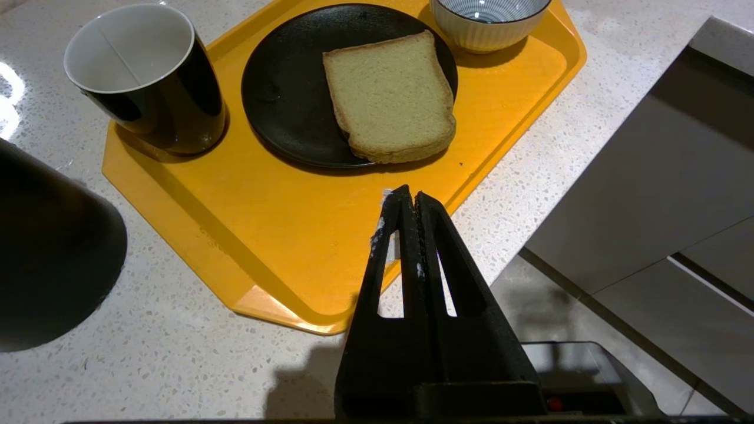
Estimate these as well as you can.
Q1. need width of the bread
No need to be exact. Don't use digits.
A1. one hundred four millimetres

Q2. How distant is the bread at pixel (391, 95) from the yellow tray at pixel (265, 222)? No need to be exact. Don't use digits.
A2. one hundred fifty-eight millimetres

